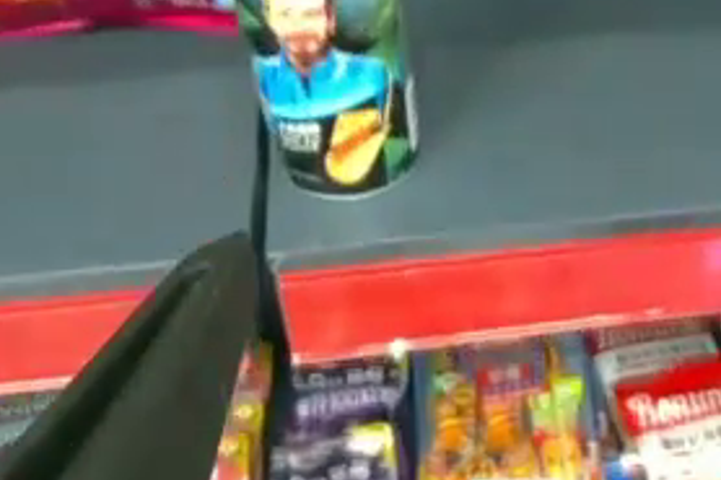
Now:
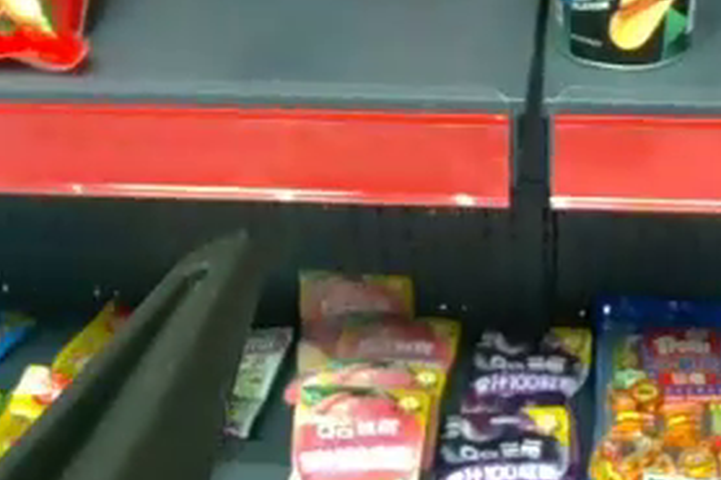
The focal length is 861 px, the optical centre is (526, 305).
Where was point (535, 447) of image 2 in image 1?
[363, 468]
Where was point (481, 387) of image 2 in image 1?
[302, 412]
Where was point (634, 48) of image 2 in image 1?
[355, 180]
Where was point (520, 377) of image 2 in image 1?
[340, 394]
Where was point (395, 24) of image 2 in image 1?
[100, 159]
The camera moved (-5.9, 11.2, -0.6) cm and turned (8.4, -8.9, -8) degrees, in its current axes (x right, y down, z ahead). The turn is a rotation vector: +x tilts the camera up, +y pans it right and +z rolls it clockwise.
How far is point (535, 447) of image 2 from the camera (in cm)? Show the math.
Match in image 1: (363, 468)
Lens distortion: small
Corrected for the turn = (363, 468) rotated by (-8.4, 8.9, 8) degrees = (465, 583)
Parallax in y = 583 - 447 = 136 px
Pixels from centre = 583 - 305 = 278 px
Depth = (focal length × move down - pixels from centre × move ahead) / parallax = (861 × 11.2 - 278 × (-0.6)) / 136 = (9643.2 - (-166.8)) / 136 = 9810 / 136 = 72.1 cm
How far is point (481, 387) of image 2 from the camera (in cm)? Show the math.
Match in image 1: (302, 412)
Lens distortion: small
Corrected for the turn = (302, 412) rotated by (-8.4, 8.9, 8) degrees = (415, 515)
Parallax in y = 515 - 387 = 128 px
Pixels from centre = 515 - 305 = 210 px
Depth = (focal length × move down - pixels from centre × move ahead) / parallax = (861 × 11.2 - 210 × (-0.6)) / 128 = (9643.2 - (-126)) / 128 = 9769.2 / 128 = 76.3 cm
